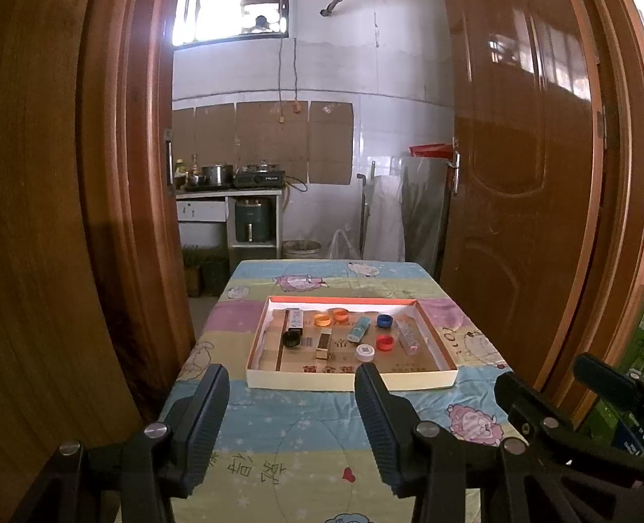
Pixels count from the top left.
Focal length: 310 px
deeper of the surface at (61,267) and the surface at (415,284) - the surface at (415,284)
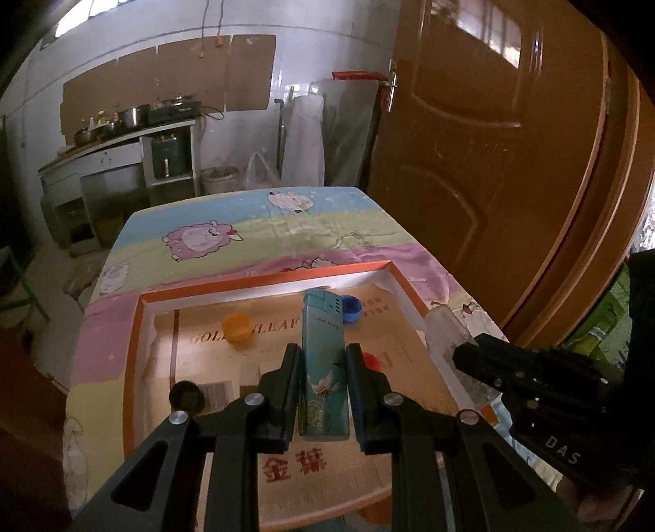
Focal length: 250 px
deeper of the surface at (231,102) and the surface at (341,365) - the surface at (231,102)
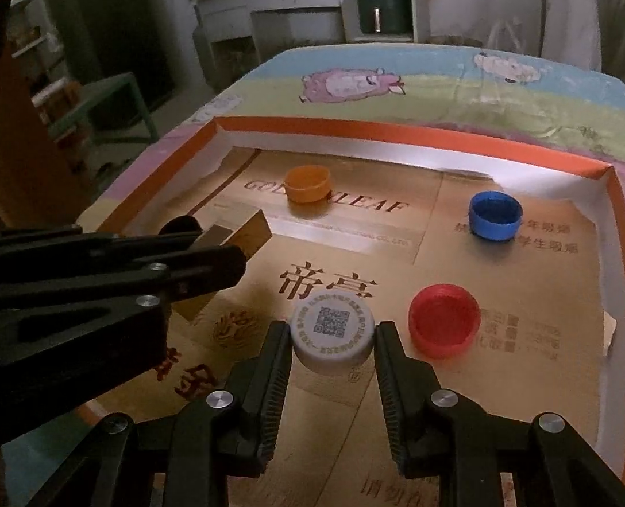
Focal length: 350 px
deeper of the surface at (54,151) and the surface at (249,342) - the surface at (54,151)
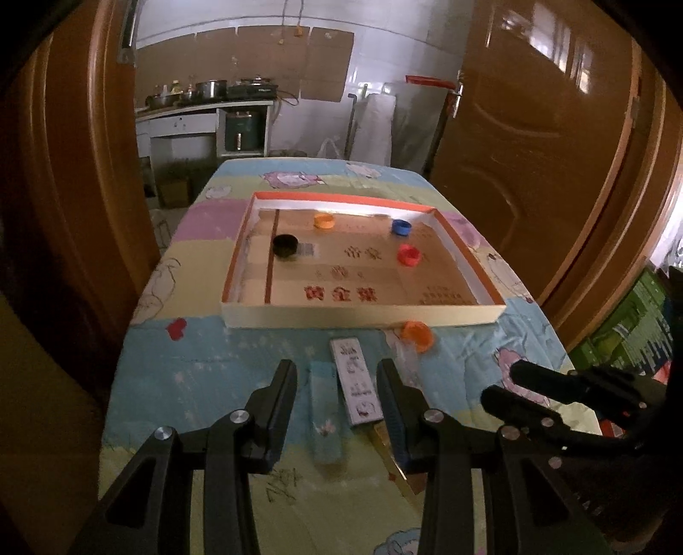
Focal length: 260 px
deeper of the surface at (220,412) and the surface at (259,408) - the surface at (220,412)
